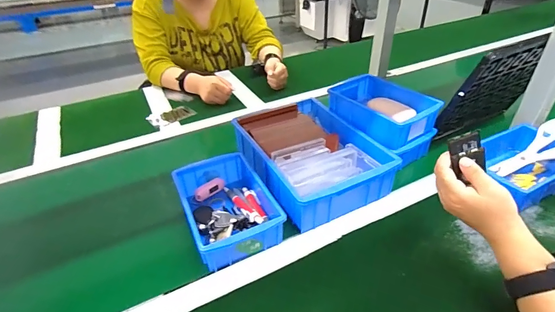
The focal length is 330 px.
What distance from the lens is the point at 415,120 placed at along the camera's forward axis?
60.3 cm

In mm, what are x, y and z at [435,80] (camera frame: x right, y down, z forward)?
(470, -224, 983)

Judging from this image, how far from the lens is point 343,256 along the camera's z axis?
1.616 feet

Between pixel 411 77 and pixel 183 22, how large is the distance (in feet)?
2.419

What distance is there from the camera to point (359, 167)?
0.558m

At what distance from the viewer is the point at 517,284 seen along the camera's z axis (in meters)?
0.375

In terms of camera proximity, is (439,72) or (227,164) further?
(439,72)

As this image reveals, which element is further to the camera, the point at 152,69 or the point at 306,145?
the point at 152,69

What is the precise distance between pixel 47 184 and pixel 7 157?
27.8 cm

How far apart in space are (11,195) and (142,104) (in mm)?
358

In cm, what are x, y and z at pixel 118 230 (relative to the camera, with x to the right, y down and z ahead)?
(-27.4, 12.9, 57.3)

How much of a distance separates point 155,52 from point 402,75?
75.5 centimetres

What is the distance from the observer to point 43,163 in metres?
0.703

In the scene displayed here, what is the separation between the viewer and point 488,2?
162.6 cm

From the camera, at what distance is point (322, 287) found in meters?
0.460

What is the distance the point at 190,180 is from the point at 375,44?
67.9cm

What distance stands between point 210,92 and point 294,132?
1.077 feet

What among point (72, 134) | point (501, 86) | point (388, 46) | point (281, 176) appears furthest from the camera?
point (388, 46)

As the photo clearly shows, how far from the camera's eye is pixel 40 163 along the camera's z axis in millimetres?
701

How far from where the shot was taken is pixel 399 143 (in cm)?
60.6

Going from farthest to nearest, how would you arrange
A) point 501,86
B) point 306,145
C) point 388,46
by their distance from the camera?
point 388,46 > point 501,86 > point 306,145

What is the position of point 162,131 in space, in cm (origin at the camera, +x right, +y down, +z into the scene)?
(-27.6, -5.8, 79.7)
